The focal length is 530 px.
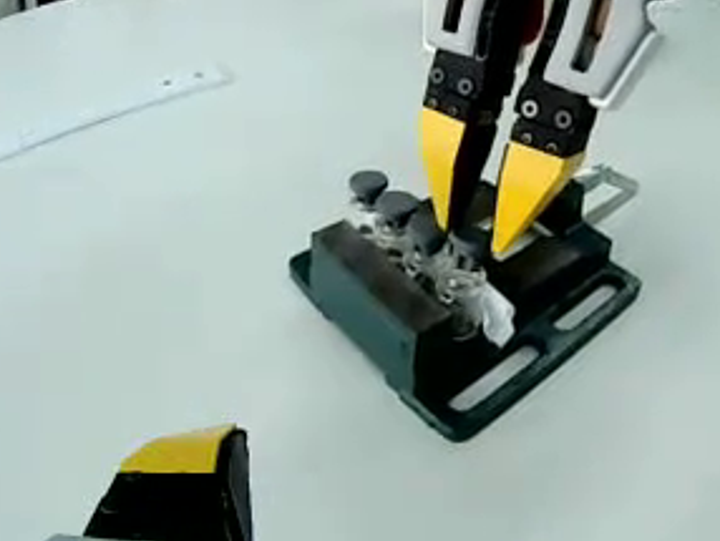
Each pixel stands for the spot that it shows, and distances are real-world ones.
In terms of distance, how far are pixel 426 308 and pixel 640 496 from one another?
120 mm

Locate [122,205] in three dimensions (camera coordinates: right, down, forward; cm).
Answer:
(-16.9, -3.9, 34.3)

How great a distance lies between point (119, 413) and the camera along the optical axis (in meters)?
0.225

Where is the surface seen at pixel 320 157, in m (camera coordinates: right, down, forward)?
(-0.031, -0.082, 0.389)

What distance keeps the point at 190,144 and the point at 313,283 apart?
0.206 m

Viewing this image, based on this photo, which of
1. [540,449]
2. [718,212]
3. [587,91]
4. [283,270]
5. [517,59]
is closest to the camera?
[587,91]

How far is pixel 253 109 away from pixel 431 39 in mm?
305

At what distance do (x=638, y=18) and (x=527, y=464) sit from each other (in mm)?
175

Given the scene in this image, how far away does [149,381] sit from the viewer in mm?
239

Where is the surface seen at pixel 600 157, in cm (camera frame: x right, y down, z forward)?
(19.6, -9.4, 39.8)

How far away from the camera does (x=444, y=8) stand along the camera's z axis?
170 mm

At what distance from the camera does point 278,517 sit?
19.2 cm

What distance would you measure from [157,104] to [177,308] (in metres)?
0.269

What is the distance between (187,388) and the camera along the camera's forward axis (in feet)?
0.779

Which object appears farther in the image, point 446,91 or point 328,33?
point 328,33

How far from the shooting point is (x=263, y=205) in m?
0.344

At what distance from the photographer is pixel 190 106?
1.491 ft

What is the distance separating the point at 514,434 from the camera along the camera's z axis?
216 millimetres

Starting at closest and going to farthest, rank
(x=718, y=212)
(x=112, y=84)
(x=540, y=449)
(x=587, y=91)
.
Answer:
1. (x=587, y=91)
2. (x=540, y=449)
3. (x=718, y=212)
4. (x=112, y=84)

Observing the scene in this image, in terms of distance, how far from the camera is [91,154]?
0.394 metres

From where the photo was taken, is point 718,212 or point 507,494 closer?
point 507,494

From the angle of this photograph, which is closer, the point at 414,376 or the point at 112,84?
the point at 414,376

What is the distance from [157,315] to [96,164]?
18.4 cm
